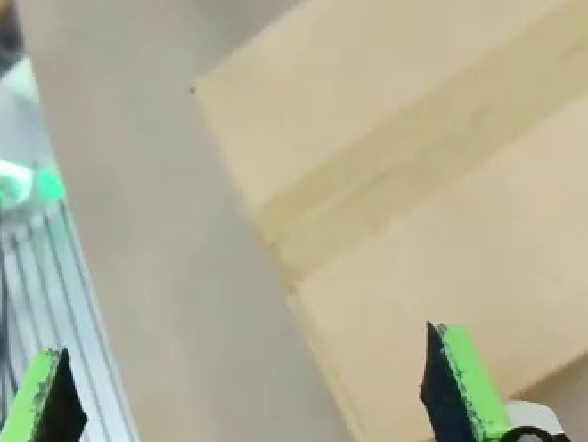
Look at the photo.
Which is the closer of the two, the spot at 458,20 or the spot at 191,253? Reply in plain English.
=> It's the spot at 458,20.
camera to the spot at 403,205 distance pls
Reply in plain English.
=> Roughly 31.3 centimeters from the viewpoint.
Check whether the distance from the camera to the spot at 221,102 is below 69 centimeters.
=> yes
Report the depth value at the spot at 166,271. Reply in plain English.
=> Around 48.5 centimeters.
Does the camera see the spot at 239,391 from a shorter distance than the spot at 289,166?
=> no
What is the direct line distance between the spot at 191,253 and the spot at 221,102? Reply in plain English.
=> Straight line: 14.7 centimeters.
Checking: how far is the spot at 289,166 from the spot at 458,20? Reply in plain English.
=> Roughly 12.0 centimeters in a straight line.
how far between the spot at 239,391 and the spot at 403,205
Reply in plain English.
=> They're about 19.7 centimeters apart.
